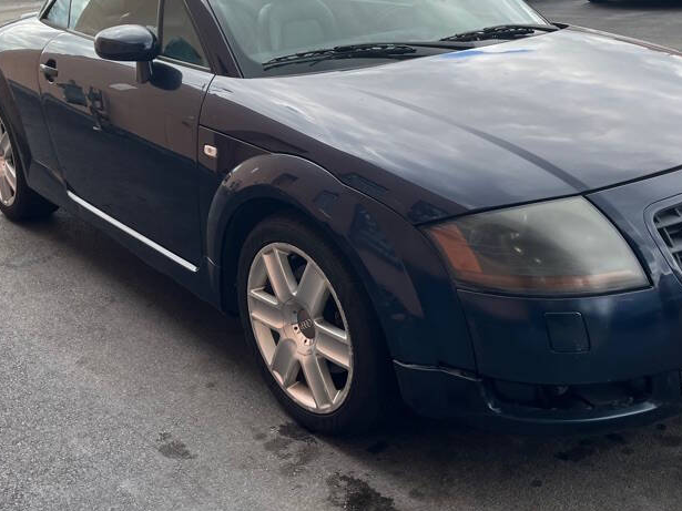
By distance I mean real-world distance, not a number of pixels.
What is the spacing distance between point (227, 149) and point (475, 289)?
3.62 ft

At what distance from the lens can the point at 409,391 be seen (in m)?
2.77

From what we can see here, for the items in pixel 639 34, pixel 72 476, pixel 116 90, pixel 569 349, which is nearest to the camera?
pixel 569 349

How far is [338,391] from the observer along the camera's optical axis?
122 inches

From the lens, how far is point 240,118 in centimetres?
321

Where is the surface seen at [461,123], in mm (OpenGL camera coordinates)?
(352, 385, -2865)

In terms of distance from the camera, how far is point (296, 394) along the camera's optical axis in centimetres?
324

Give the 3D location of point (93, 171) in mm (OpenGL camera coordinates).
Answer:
(-1060, 361, -4199)

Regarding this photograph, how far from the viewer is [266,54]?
3471mm

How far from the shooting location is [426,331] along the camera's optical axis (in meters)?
2.65

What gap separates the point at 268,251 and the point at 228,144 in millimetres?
391

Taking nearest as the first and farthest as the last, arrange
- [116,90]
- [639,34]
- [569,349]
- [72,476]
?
[569,349], [72,476], [116,90], [639,34]

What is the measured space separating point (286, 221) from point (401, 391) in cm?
63

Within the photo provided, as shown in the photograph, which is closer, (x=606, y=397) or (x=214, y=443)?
(x=606, y=397)

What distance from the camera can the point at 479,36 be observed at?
12.3ft

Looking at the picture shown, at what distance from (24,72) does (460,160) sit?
282 cm

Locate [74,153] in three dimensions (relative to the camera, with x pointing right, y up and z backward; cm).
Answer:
(-118, 45, -434)

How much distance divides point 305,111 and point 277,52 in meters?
0.53

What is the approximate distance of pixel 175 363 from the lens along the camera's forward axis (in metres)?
3.81

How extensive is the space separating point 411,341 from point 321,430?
619 mm

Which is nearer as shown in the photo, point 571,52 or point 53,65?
point 571,52

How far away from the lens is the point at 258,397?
3.52 m

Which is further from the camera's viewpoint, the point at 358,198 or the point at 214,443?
the point at 214,443
